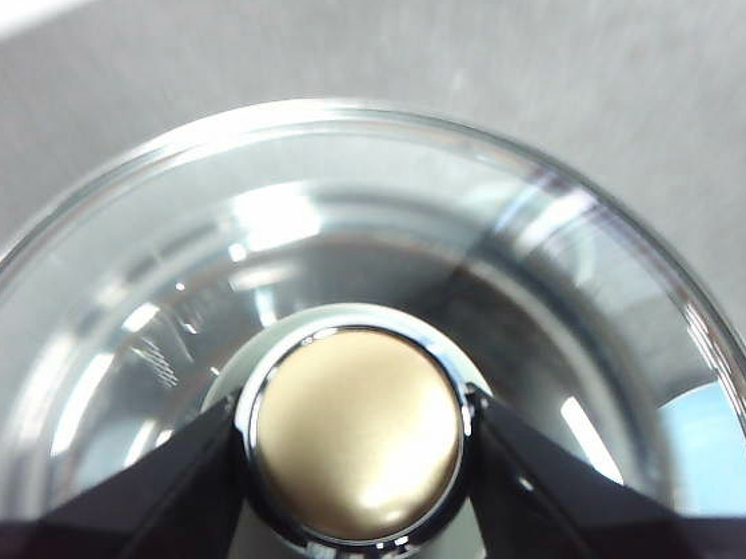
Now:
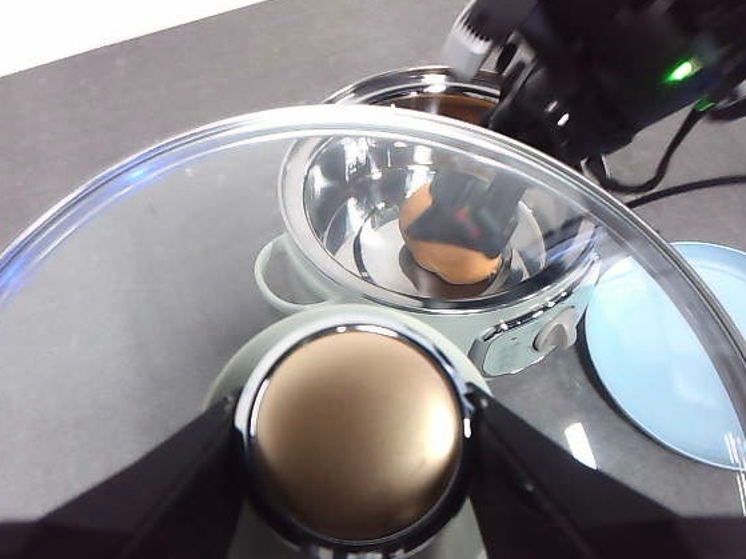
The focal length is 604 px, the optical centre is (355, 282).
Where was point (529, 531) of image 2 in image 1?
on the gripper
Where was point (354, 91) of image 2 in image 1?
[134, 272]
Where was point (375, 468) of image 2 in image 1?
moved
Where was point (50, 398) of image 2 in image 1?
out of view
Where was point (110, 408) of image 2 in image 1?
out of view
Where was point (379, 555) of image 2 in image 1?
moved
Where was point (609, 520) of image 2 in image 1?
on the gripper
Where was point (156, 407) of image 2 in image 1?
out of view
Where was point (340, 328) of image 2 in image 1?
moved
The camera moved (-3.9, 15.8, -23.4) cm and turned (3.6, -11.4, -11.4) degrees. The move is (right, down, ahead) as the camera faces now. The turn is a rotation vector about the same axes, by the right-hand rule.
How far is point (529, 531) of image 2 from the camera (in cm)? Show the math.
Match in image 1: it moves with the camera, so can't triangulate
Depth ≈ 9.0 cm
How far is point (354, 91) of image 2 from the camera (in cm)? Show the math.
Match in image 1: (134, 272)
Lens distortion: small
Corrected for the turn = (134, 272) rotated by (-3.6, 11.4, 11.4) degrees = (264, 280)
Shift in y = 280 − 91 = 189 px
Pixels from centre = 280 − 282 = -2 px
Depth = (focal length × move down − pixels from centre × move ahead) / shift = (604 × 15.8 − (-2) × (-23.4)) / 189 = (9543.2 − 46.8) / 189 = 9496.4 / 189 = 50.2 cm
